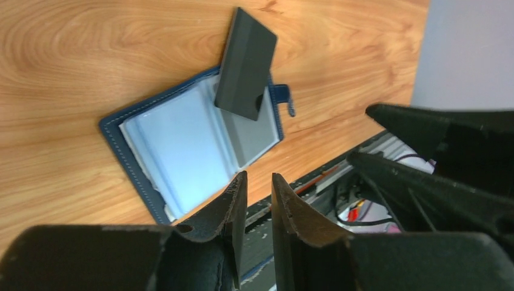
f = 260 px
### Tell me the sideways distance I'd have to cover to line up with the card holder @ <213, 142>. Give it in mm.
Left: 40 mm

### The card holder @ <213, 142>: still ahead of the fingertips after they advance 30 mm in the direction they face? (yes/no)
Yes

